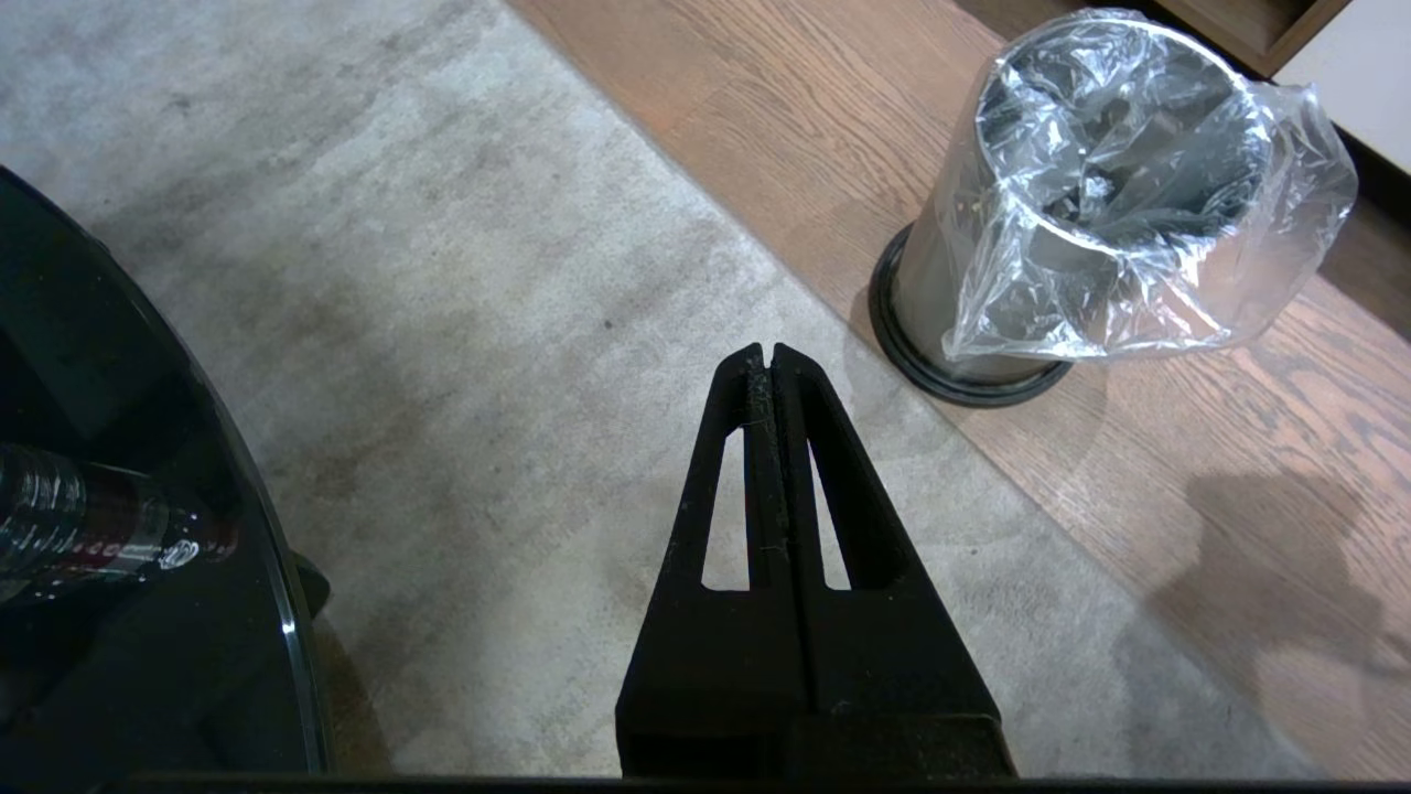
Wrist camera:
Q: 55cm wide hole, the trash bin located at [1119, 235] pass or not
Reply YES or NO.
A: YES
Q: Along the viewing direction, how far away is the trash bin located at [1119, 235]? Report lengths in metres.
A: 0.489m
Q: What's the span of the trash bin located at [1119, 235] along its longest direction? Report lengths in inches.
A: 13.6in
